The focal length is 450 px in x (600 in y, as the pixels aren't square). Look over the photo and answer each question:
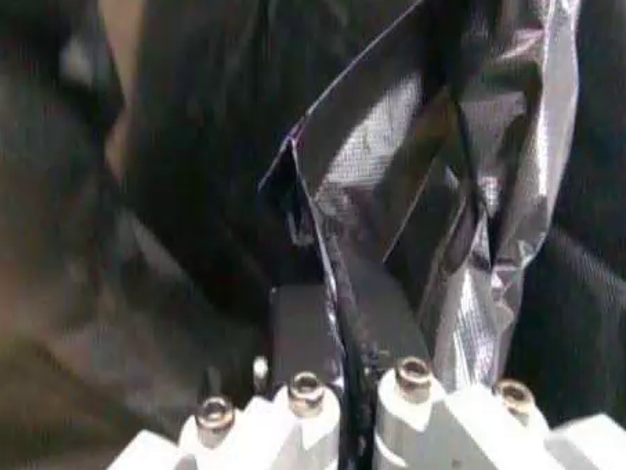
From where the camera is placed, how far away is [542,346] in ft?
0.72

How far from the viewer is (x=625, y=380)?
205 millimetres

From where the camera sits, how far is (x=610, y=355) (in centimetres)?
20.7

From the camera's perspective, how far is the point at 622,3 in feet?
0.67

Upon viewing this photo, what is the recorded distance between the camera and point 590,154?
20.6 centimetres

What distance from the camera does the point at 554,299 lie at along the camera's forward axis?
0.711ft

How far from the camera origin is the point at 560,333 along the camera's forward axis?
0.22 m

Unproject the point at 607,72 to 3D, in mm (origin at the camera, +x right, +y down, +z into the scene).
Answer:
(126, -52, 203)

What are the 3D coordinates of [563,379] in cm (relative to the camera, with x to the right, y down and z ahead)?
(11.8, 5.1, 21.8)

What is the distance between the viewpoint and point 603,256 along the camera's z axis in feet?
0.68

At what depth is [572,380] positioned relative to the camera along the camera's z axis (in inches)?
8.47
